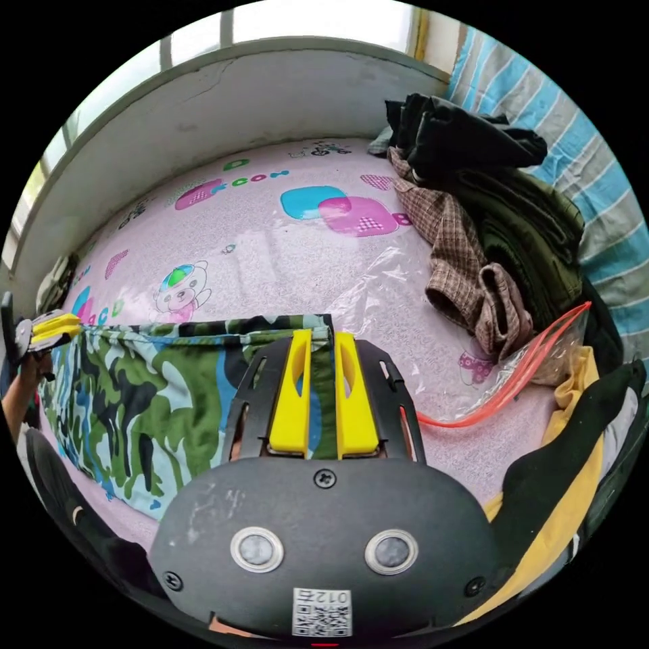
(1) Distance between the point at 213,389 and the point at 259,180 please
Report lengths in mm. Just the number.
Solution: 518
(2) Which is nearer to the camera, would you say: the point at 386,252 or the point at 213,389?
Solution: point at 213,389
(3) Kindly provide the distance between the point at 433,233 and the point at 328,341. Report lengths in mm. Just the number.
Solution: 279
